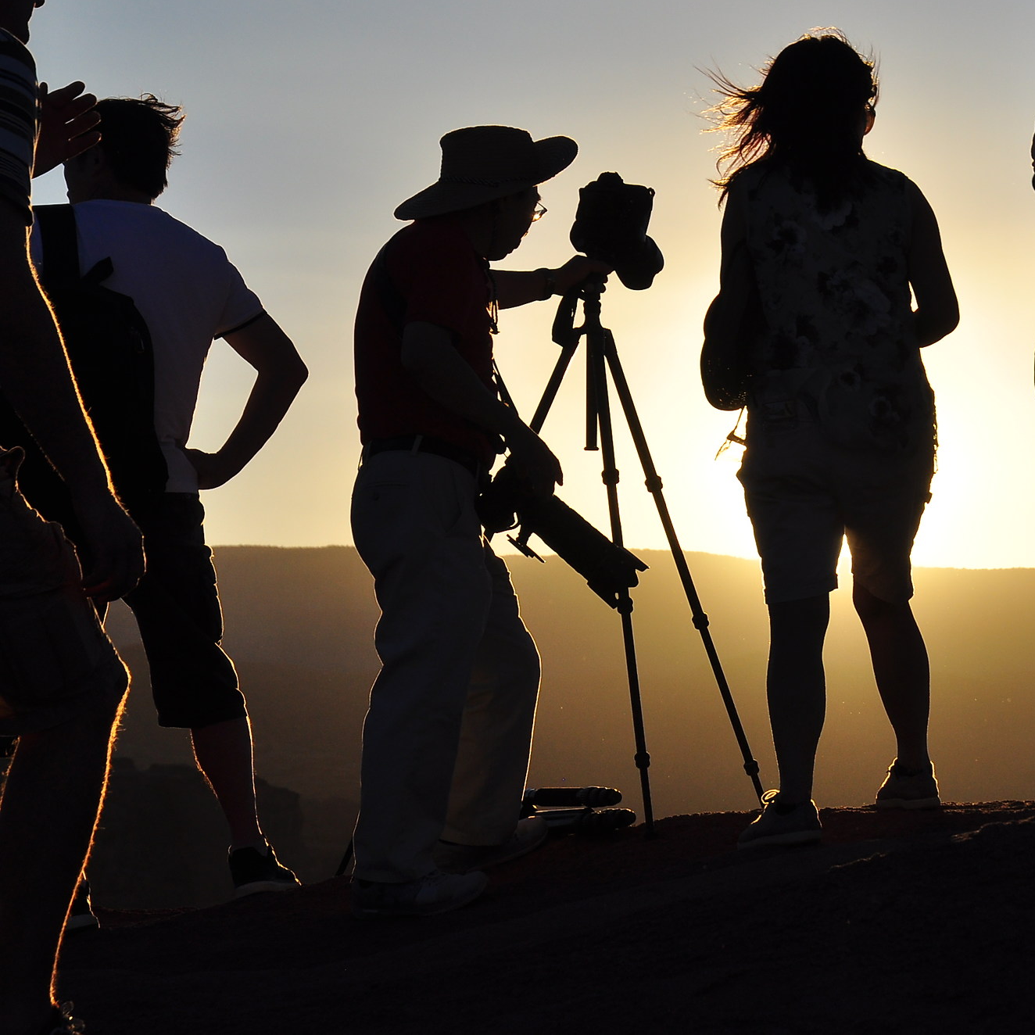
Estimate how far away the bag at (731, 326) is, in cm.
1010.0
